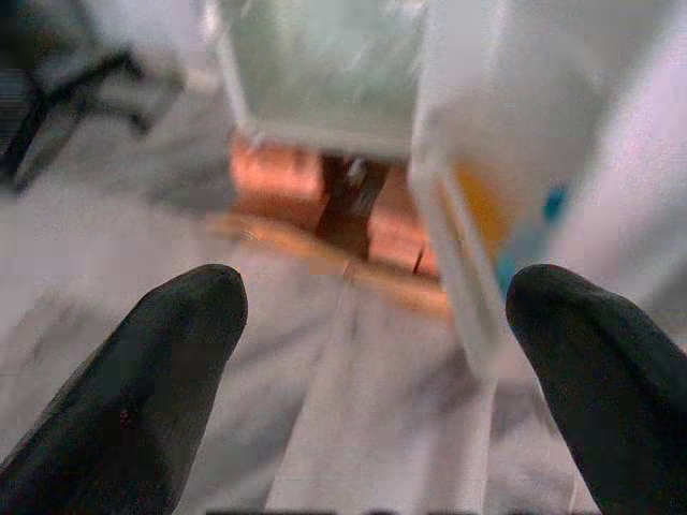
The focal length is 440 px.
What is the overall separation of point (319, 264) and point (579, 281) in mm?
866

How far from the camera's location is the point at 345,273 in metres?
0.920

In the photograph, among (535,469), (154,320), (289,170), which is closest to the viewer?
(154,320)

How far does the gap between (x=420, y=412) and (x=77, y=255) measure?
2.699 feet

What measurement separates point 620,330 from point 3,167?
4.551 feet

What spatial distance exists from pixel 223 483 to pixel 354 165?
28.79 inches

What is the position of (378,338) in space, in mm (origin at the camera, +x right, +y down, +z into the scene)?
(56, 160, 855)

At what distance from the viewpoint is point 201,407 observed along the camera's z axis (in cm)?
8.0

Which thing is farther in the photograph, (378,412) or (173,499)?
(378,412)

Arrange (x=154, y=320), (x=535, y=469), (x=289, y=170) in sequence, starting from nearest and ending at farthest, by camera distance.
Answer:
(x=154, y=320)
(x=535, y=469)
(x=289, y=170)

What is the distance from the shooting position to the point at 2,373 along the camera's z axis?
0.847 metres

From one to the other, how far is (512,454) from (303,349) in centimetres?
40.7

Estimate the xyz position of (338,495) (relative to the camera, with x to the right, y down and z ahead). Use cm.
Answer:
(-1.8, 38.0, 69.4)

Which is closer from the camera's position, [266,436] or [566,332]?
[566,332]

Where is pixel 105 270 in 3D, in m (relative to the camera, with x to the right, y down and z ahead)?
(-0.538, 0.032, 0.962)

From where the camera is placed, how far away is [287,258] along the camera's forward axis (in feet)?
3.169

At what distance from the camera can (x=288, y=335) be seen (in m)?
0.857

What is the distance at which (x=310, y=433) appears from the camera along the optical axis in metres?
0.750

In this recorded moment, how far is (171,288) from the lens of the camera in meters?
0.081

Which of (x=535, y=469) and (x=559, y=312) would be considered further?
(x=535, y=469)

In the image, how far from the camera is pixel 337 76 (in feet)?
2.728

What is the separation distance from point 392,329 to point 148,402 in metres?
0.822

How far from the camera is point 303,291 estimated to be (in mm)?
916
